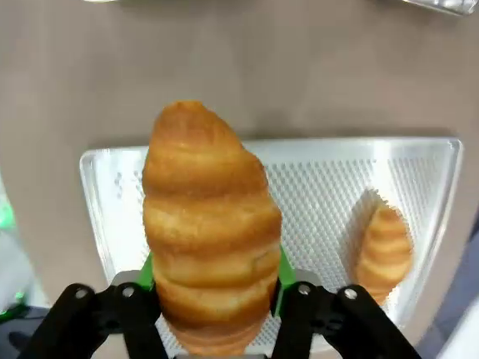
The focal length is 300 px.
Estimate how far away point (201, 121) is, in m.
0.102
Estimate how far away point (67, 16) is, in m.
0.227
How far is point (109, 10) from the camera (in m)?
0.228
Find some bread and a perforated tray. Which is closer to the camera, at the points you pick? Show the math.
Bread: at (212, 217), depth ~ 9.5 cm
Perforated tray: at (327, 183), depth ~ 28.3 cm
Comparison: 9.5 < 28.3
Answer: bread
